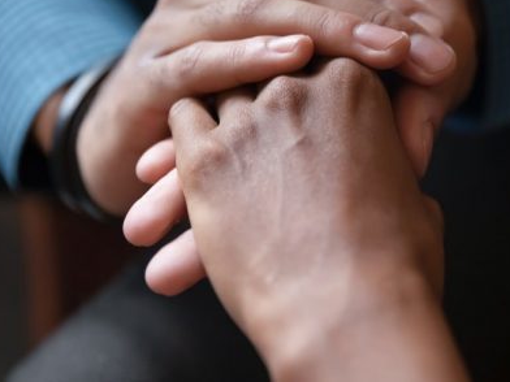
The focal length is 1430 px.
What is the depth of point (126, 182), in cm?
55.4
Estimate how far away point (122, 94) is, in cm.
54.3
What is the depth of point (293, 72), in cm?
51.0
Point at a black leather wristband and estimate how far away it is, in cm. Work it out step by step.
Position in the image: (69, 144)
Opposite edges: (73, 209), (82, 74)
Size in pixels = √((82 − 73)² + (209 − 74)²) = 135 px
Real size ≈ 5.5 cm
Distance from the camera = focal length × real size / size in pixels = 1430 × 5.5 / 135 = 58.3 cm
